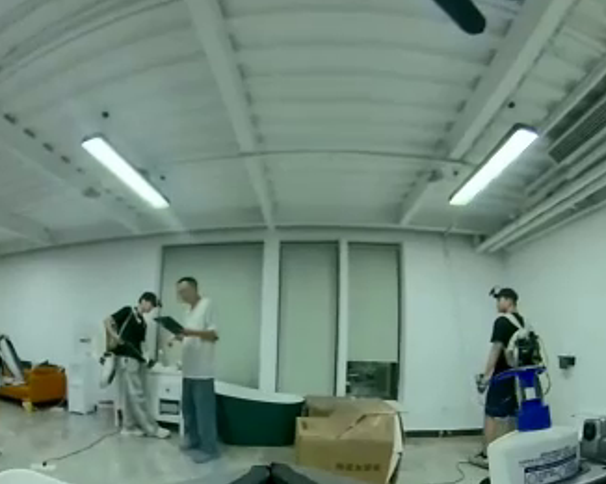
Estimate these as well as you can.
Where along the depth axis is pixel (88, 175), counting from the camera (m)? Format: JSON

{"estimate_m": 2.607}

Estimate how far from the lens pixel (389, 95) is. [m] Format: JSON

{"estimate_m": 2.051}

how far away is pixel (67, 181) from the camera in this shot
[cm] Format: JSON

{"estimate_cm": 234.7}

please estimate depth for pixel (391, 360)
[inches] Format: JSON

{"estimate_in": 131.8}

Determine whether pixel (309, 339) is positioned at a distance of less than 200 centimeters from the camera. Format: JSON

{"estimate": false}

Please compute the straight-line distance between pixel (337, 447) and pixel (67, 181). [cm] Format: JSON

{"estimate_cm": 347.3}

